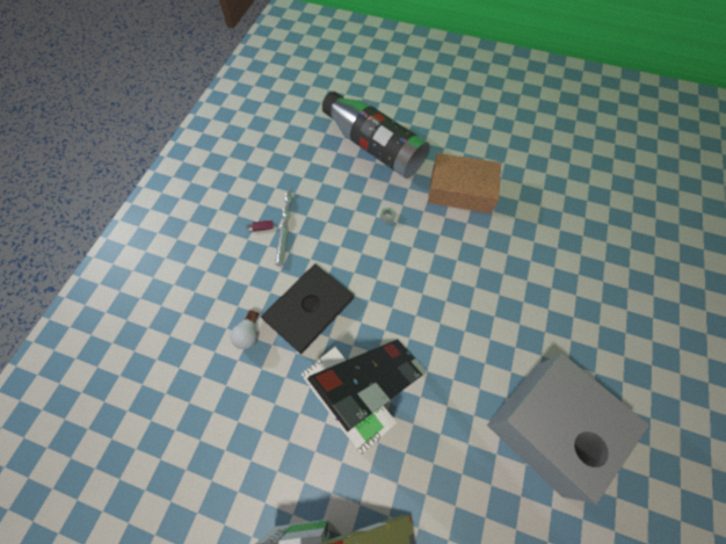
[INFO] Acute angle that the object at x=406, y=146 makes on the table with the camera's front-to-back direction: 49°
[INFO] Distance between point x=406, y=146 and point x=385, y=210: 7 cm
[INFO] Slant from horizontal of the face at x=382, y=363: 53°
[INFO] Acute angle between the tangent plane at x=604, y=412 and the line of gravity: 90°
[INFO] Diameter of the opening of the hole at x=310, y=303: 2 cm
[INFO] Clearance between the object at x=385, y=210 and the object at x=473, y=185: 4 cm
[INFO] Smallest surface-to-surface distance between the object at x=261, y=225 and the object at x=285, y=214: 1 cm
